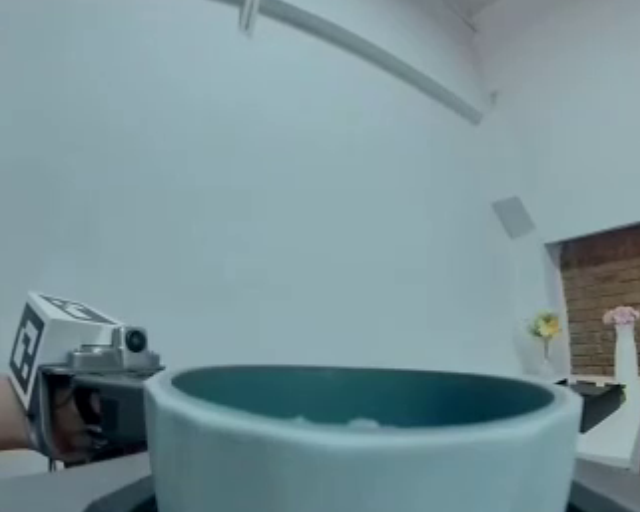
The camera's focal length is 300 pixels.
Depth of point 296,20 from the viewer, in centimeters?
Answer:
Point 296,20 lies at roughly 95.3 centimeters from the camera.
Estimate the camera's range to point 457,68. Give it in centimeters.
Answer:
Relative to the camera, point 457,68 sits at a depth of 136.3 centimeters.
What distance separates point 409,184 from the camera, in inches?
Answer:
Point 409,184 sits 41.3 inches from the camera.
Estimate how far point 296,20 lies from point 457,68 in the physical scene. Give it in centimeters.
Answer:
The actual distance between point 457,68 and point 296,20 is close to 90.6 centimeters.
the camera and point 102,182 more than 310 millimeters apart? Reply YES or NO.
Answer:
YES
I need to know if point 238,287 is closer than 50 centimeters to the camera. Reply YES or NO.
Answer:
NO
